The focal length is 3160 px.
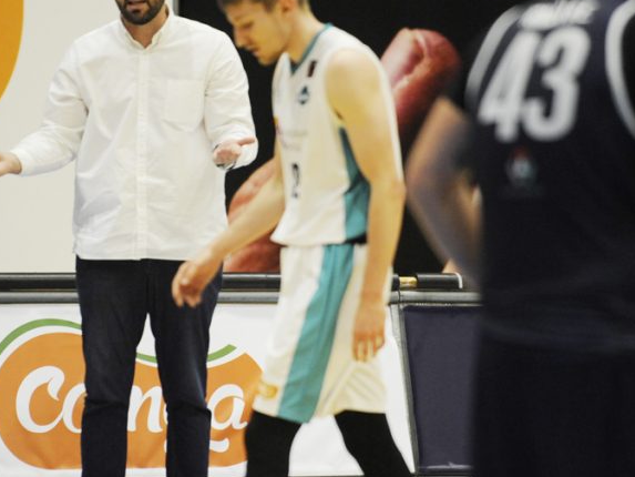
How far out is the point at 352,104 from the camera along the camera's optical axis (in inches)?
335

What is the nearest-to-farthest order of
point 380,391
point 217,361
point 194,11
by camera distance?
point 380,391
point 217,361
point 194,11

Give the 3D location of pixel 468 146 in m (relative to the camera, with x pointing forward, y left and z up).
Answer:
(5.70, -0.27, 0.16)

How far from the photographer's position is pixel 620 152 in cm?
500

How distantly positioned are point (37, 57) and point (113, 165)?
1239 cm

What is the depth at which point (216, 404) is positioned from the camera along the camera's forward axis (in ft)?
44.4

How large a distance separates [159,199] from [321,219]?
3049 millimetres

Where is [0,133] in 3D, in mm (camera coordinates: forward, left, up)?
(24005, 2408, 796)

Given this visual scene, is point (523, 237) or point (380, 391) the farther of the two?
point (380, 391)

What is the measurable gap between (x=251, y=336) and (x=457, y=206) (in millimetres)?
7928

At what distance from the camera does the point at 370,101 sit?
335 inches

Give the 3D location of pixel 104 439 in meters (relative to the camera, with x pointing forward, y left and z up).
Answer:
(11.48, 0.77, -0.73)

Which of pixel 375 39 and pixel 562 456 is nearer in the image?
pixel 562 456

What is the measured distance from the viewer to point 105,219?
11.7m

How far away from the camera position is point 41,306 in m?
13.4

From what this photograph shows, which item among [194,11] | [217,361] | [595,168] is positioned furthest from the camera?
[194,11]

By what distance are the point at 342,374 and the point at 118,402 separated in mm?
3028

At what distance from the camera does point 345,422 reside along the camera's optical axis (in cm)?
876

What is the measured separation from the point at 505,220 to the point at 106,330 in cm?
644

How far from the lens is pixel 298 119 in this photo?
28.7 feet

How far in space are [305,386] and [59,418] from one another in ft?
15.7

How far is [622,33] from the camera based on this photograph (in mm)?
4990

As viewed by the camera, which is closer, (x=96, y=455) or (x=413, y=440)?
(x=96, y=455)
